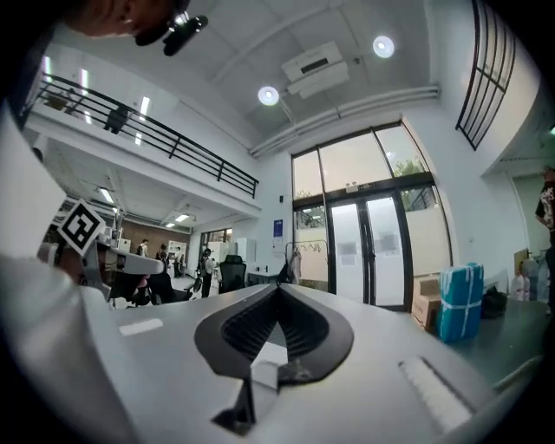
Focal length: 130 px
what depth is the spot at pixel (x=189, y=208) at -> Maybe 362.6 centimetres.
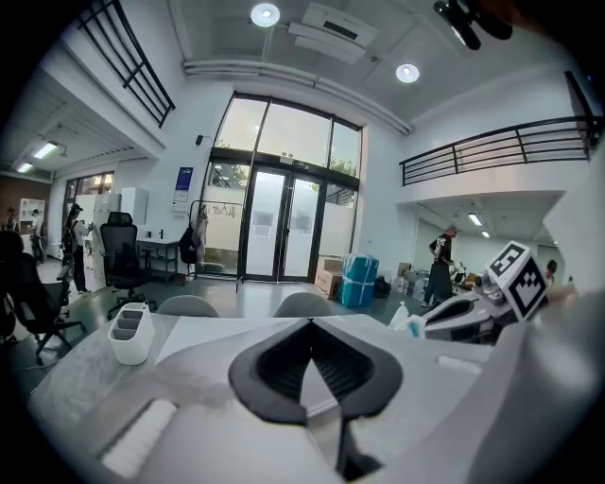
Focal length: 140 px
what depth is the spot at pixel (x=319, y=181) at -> Maybe 293.3 centimetres.
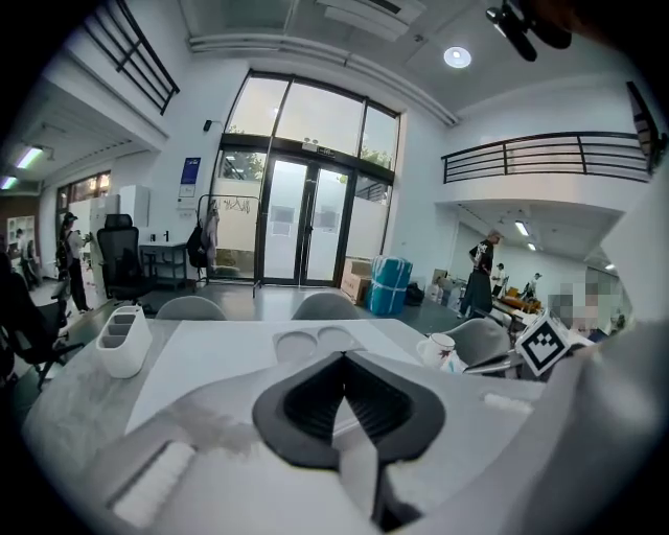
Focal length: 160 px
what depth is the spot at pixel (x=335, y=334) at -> Maybe 39.1 centimetres.
